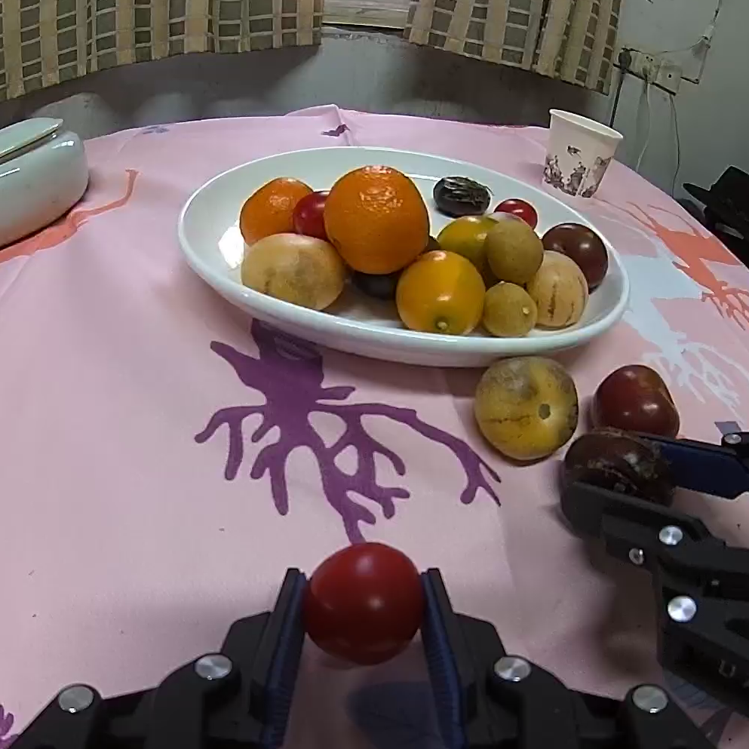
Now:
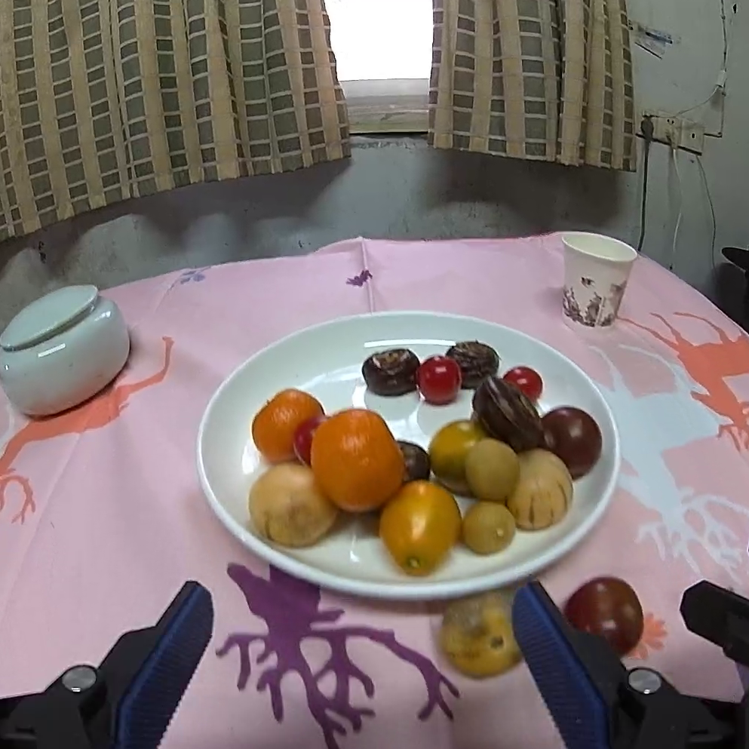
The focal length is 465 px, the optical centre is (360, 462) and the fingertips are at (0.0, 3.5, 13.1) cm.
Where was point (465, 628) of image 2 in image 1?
[511, 388]
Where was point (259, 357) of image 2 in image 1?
[240, 169]
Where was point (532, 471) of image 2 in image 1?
[553, 263]
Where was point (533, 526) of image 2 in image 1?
[550, 323]
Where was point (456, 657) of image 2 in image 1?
[503, 424]
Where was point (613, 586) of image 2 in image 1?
[647, 374]
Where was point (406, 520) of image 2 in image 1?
[434, 277]
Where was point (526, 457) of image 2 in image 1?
[543, 252]
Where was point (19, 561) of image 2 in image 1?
out of view
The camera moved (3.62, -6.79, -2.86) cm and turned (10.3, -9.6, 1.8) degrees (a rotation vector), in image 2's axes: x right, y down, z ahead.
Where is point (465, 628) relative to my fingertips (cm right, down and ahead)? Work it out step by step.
In image 1: (511, 388)
Lens distortion: too large to triangulate
Depth ≈ 17.4 cm
Right of the camera ≈ 4.2 cm
Down from the camera ≈ 6.6 cm
Offset = (right, down, depth) - fingertips = (4.2, 6.6, 17.4) - (0.0, 3.5, 13.1) = (4.2, 3.1, 4.3) cm
If I closed now, would that point be between the fingertips? no
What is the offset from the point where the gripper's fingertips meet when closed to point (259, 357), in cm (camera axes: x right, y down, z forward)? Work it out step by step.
In image 1: (240, 169)
Lens distortion: too large to triangulate
Depth ≈ 32.8 cm
Right of the camera ≈ -7.4 cm
Down from the camera ≈ -7.7 cm
Offset = (right, down, depth) - fingertips = (-7.4, -7.7, 32.8) - (0.0, 3.5, 13.1) = (-7.4, -11.2, 19.7) cm
If I closed now, would that point be between the fingertips? no
